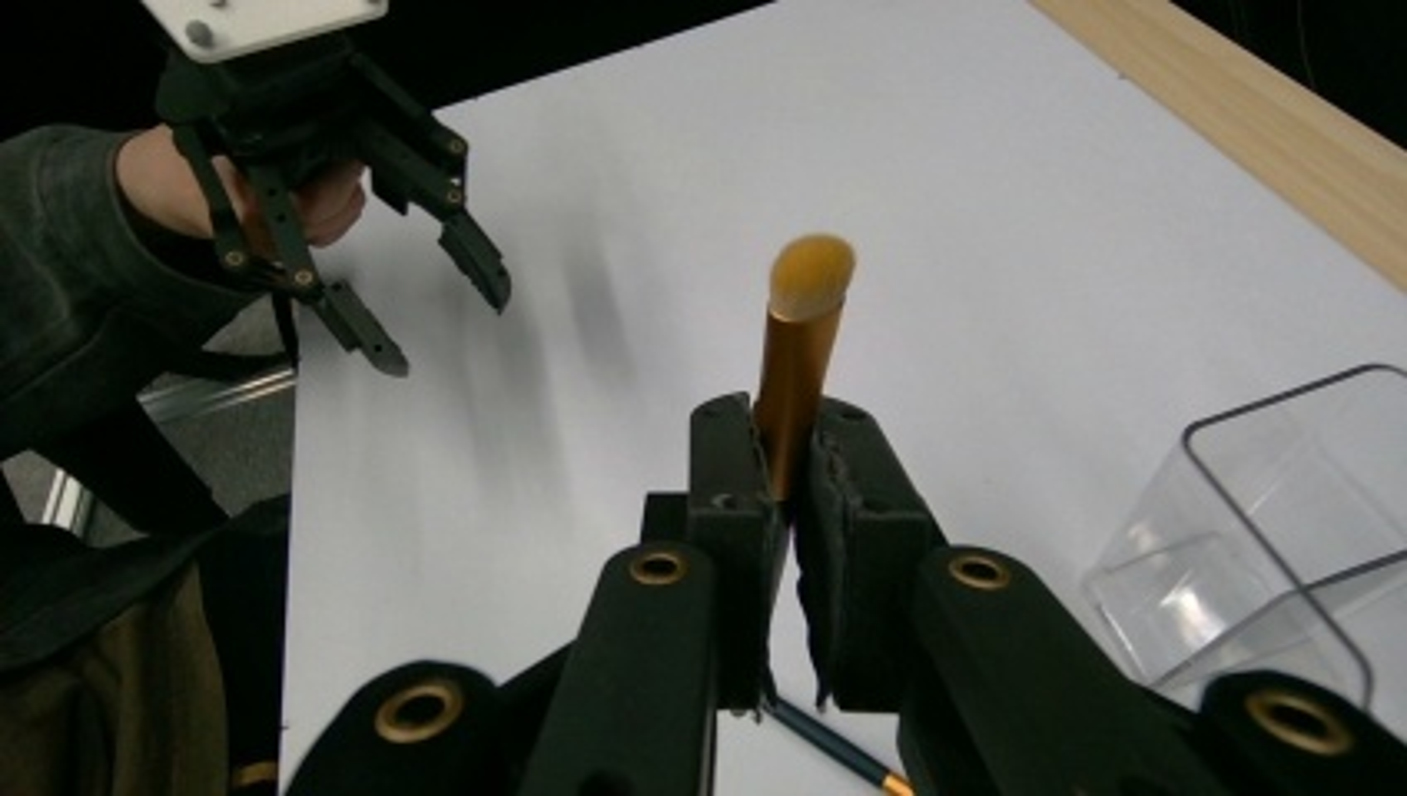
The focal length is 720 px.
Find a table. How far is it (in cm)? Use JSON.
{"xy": [449, 323], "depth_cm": 40.0}
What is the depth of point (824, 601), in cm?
8.3
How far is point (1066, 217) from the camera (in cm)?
36.7
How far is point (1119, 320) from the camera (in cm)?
32.7
